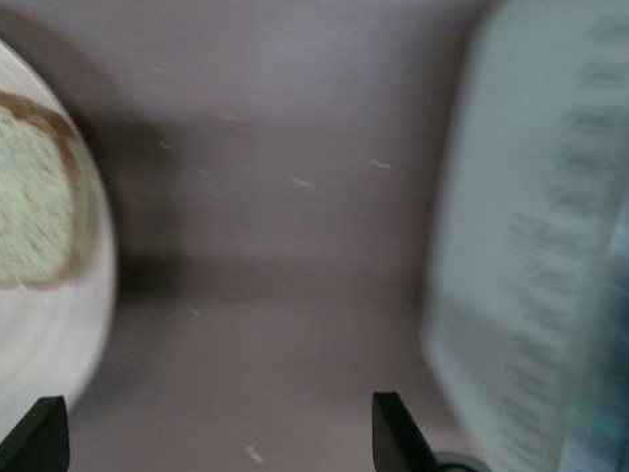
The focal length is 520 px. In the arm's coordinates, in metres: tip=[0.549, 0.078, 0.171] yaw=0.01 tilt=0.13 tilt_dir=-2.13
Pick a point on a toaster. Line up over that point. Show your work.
Toaster: pixel (570, 254)
Where the gripper would land: (252, 252)
Error right in the picture ≈ 0.109 m
Error up in the picture ≈ 0.046 m
Picture right, in the arm's axes = (cos(yaw), sin(yaw)) = (cos(0.01), sin(0.01)) = (1.000, 0.010)
Picture up, in the arm's axes = (-sin(yaw), cos(yaw)) = (-0.010, 1.000)
Move = error right · picture right + error up · picture up = 0.109 · (1.000, 0.010) + 0.046 · (-0.010, 1.000) = (0.109, 0.047) m
Goal = tip + move = (0.549, 0.078) + (0.109, 0.047) = (0.658, 0.125) m
Length of the move = √(0.109² + 0.047²) = 0.119 m
Lined up before the move (within 0.02 m)? 0.119 ≥ 0.02, so no
